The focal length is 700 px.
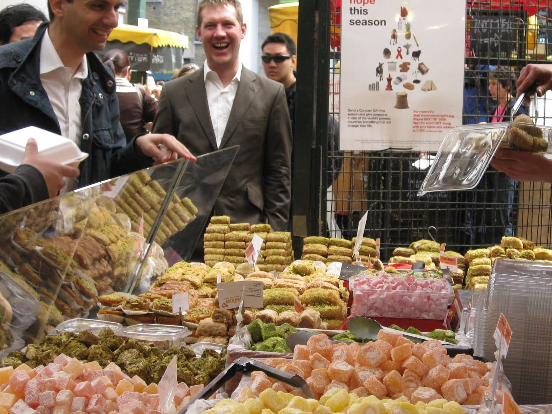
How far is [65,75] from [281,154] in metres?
1.53

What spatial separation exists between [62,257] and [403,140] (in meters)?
2.25

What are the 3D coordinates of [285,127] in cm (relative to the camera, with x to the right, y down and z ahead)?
(6, -48, 426)

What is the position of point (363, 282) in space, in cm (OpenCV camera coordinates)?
(34, 29, 273)

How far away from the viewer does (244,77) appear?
4284 millimetres

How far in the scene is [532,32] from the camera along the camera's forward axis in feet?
13.2

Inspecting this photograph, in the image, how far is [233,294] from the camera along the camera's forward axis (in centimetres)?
248

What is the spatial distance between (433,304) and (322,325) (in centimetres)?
45

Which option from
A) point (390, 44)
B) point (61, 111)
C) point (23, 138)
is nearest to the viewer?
point (23, 138)

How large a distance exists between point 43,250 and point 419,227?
265 centimetres

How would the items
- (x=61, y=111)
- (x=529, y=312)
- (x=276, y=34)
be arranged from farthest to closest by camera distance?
(x=276, y=34) > (x=61, y=111) > (x=529, y=312)

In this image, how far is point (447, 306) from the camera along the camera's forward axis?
2.67m

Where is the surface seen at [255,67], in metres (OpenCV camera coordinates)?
(-0.53, -3.63, 18.09)

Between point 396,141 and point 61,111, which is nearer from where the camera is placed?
point 61,111

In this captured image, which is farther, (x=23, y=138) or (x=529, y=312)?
(x=23, y=138)

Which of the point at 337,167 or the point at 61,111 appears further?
the point at 337,167

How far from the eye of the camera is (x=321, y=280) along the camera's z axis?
116 inches

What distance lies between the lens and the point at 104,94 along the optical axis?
3.25 meters

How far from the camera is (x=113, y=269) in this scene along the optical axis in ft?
9.01

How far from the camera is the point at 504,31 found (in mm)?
4004

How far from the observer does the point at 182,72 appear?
24.3ft

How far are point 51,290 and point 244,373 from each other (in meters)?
0.79

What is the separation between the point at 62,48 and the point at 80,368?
62.7 inches
